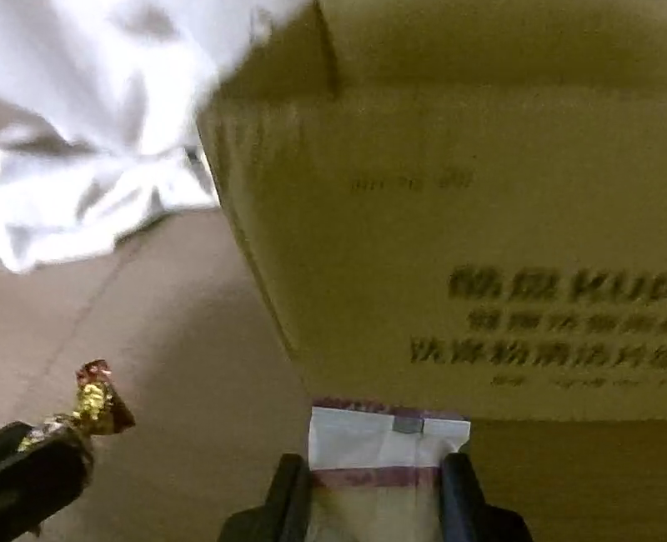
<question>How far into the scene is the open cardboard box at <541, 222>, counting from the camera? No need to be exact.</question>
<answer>Roughly 13 cm.</answer>
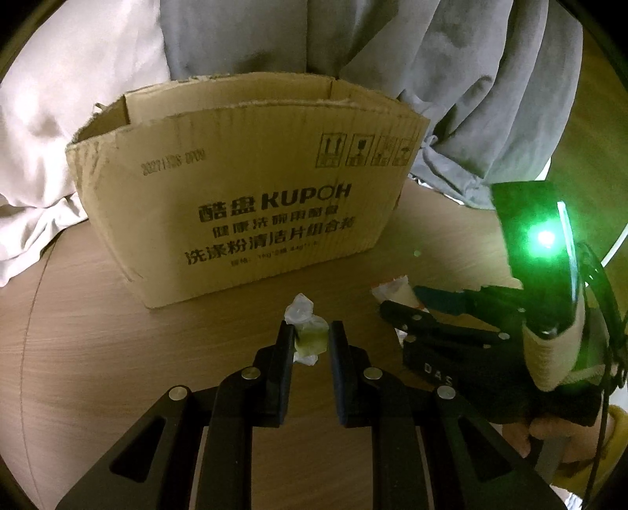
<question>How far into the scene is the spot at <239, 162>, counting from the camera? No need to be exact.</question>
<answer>Roughly 11 cm.</answer>
